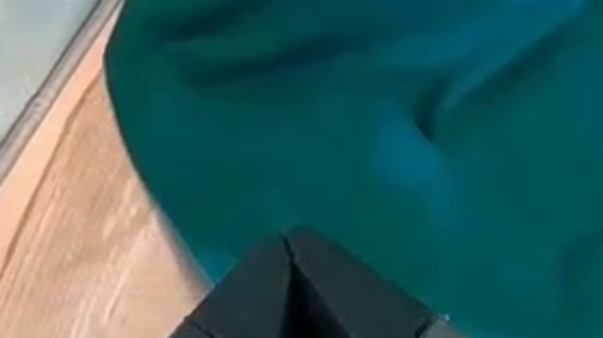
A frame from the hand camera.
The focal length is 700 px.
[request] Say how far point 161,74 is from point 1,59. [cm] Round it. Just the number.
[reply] 7
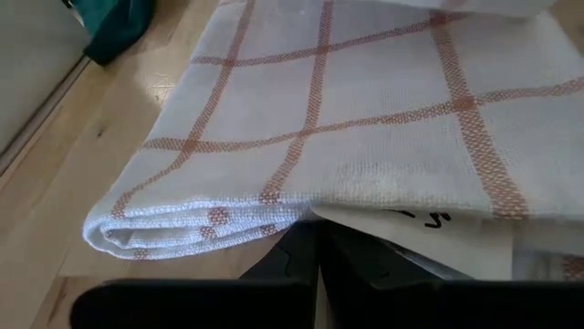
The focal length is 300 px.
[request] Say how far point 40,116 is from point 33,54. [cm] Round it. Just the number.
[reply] 5
